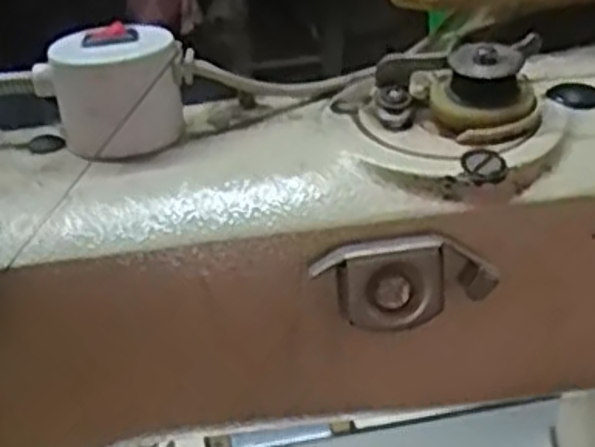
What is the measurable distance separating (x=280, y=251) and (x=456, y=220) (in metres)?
0.046

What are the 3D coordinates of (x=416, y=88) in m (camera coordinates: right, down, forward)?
(0.034, -0.038, 0.270)

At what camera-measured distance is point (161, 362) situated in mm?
240

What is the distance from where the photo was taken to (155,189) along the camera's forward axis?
0.254m

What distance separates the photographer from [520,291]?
0.251 metres

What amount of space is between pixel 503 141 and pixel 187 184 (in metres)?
0.086

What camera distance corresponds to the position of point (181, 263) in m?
0.234

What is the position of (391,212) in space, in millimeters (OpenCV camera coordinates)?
(24, -2, 241)

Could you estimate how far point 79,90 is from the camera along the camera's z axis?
0.250 metres

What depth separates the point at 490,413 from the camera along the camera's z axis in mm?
489

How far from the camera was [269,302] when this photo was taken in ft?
0.794

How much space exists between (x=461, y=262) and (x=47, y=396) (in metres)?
0.114

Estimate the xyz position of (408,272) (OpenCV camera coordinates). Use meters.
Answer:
(0.028, 0.013, 0.236)

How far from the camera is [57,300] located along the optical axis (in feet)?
0.732

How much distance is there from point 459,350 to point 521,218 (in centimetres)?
4.0

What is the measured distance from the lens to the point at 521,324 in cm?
25.7
